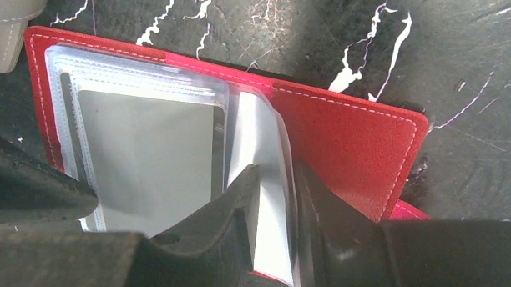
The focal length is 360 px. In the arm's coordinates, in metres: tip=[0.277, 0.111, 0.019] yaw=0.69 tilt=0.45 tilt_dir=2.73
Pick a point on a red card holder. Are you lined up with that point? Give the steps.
Red card holder: pixel (355, 137)
Where the gripper would land: (262, 167)
Offset right in the picture ≈ 0.035 m
Offset up in the picture ≈ 0.016 m
Picture right, in the arm's axes = (cos(yaw), sin(yaw)) = (cos(0.69), sin(0.69)) = (0.771, 0.637)
Picture up, in the arm's axes = (-sin(yaw), cos(yaw)) = (-0.637, 0.771)
Move = offset right × picture right + offset up × picture up = 0.035 × (0.771, 0.637) + 0.016 × (-0.637, 0.771) = (0.017, 0.035) m
Goal = tip + move = (0.277, 0.111) + (0.017, 0.035) = (0.294, 0.146) m
Length of the move = √(0.017² + 0.035²) = 0.039 m
Lined up (within 0.02 m)? 0.039 ≥ 0.02, so no
